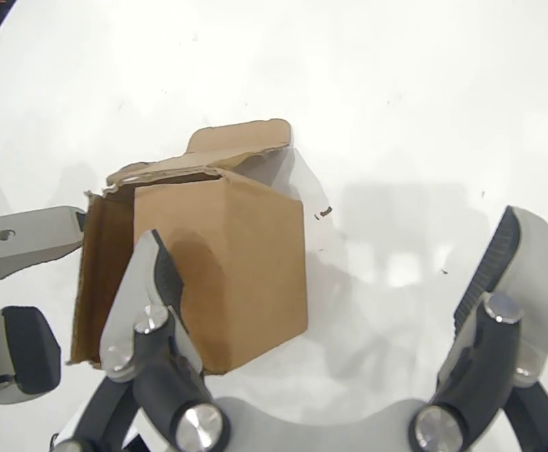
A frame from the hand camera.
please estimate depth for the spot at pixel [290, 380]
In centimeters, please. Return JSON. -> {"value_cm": 20.4}
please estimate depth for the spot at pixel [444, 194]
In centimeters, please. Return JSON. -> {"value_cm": 17.3}
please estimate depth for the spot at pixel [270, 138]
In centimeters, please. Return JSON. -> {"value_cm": 21.9}
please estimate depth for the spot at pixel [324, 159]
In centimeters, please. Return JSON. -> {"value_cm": 20.6}
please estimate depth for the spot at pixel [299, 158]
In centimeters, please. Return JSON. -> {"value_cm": 21.4}
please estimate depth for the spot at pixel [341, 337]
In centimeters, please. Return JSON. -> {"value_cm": 19.2}
